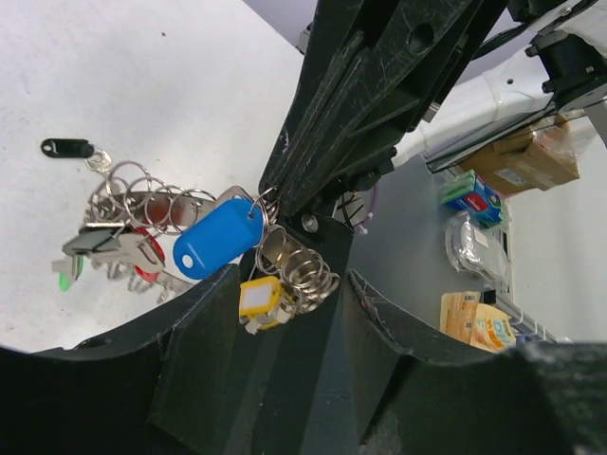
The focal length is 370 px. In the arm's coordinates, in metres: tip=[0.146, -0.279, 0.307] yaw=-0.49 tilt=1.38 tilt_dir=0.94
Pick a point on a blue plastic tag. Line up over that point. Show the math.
Blue plastic tag: pixel (229, 231)
Going straight down, the gripper lands at: (125, 352)
Offset right in the picture: about -0.027 m (as if seen from straight overhead; perspective puts the point's pixel right of the landing spot)
Offset up in the picture: about 0.012 m
Picture right, in the arm's axes = (cos(yaw), sin(yaw)) = (cos(-0.49), sin(-0.49)) = (0.882, -0.471)
Picture up, in the arm's axes = (-sin(yaw), cos(yaw)) = (0.471, 0.882)
Move = offset right * picture right + offset up * picture up = -0.027 * (0.882, -0.471) + 0.012 * (0.471, 0.882) = (-0.018, 0.023) m
New position = tip + move = (0.146, -0.279) + (-0.018, 0.023) = (0.128, -0.256) m
Distance to move = sqrt((-0.018)^2 + 0.023^2) = 0.029 m
Lined up to begin with (within 0.02 m)? 0.029 >= 0.02, so no
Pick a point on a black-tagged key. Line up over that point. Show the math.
Black-tagged key: pixel (53, 147)
Going straight down, the gripper lands at: (125, 352)
Offset right in the picture: about -0.114 m
Offset up in the picture: about 0.194 m
Picture right, in the arm's axes = (cos(yaw), sin(yaw)) = (cos(-0.49), sin(-0.49)) = (0.882, -0.471)
Picture up, in the arm's axes = (-sin(yaw), cos(yaw)) = (0.471, 0.882)
Move = offset right * picture right + offset up * picture up = -0.114 * (0.882, -0.471) + 0.194 * (0.471, 0.882) = (-0.009, 0.225) m
New position = tip + move = (0.146, -0.279) + (-0.009, 0.225) = (0.137, -0.054) m
Distance to move = sqrt((-0.009)^2 + 0.225^2) = 0.225 m
Lined up to begin with (within 0.02 m)? 0.225 >= 0.02, so no
